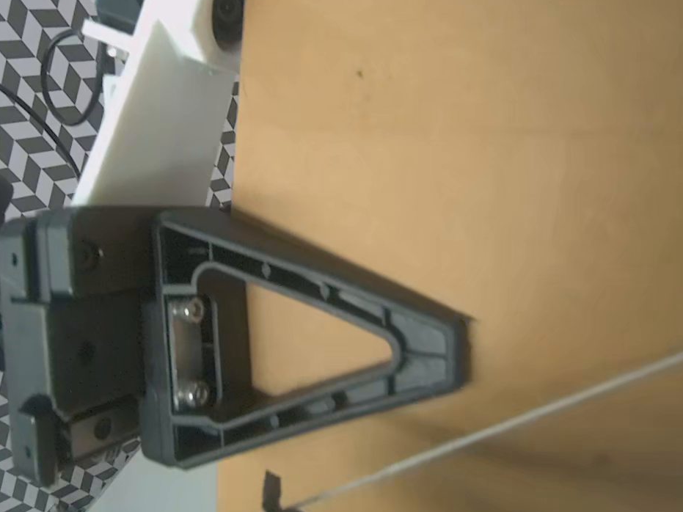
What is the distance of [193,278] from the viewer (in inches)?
4.89

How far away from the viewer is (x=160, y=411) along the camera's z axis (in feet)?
0.43

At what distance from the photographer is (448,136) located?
10.8cm

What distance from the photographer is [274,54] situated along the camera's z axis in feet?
0.41

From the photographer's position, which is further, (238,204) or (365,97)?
(238,204)

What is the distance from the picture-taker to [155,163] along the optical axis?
14.1cm

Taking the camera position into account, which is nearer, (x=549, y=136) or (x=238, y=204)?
(x=549, y=136)

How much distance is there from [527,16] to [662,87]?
0.079 feet

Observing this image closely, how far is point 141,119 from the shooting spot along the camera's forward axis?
131 mm

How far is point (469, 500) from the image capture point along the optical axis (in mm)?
127

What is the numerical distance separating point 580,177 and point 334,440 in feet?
0.26

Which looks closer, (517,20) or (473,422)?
(517,20)

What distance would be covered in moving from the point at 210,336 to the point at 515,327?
0.07 metres

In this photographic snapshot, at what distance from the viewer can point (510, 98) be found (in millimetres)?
102

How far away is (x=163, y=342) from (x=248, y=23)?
3.26 inches

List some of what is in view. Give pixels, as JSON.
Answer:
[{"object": "thin white string", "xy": [494, 430]}]

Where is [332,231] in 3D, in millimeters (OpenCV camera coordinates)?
(-3, -6, 123)

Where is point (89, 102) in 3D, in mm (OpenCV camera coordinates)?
(-301, -173, 537)
